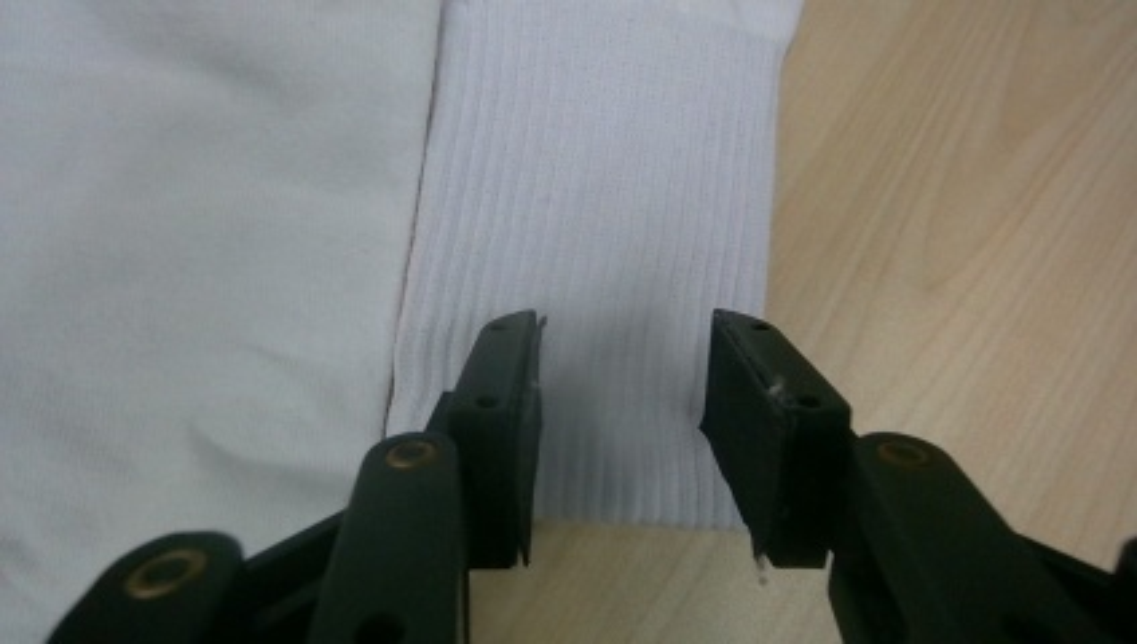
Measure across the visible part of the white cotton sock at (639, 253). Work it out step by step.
Real span: about 7.3 cm
Edges: (416, 227), (765, 269)
Span in pixels = sqrt((765 - 416)^2 + (269 - 227)^2) = 352 px
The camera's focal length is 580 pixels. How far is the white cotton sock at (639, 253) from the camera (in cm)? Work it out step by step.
Depth = focal length * real span / span in pixels = 580 * 7.3 / 352 = 12.0 cm
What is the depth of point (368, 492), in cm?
6.2
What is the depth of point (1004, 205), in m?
0.134
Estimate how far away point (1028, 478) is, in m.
0.128
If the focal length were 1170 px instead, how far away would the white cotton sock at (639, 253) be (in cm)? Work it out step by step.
Depth = focal length * real span / span in pixels = 1170 * 7.3 / 352 = 24.3 cm
